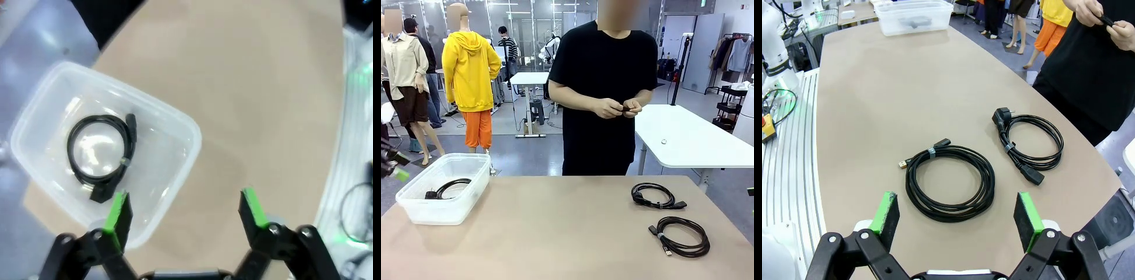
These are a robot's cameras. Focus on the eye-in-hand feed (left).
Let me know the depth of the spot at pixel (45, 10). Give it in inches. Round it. ~74 inches
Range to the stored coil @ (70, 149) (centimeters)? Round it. ~38 centimeters
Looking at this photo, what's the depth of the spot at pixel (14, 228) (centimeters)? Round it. ~124 centimeters
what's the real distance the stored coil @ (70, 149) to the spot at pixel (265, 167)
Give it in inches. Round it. ~15 inches
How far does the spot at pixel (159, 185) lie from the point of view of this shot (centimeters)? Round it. ~38 centimeters
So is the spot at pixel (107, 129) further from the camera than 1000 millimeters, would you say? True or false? False
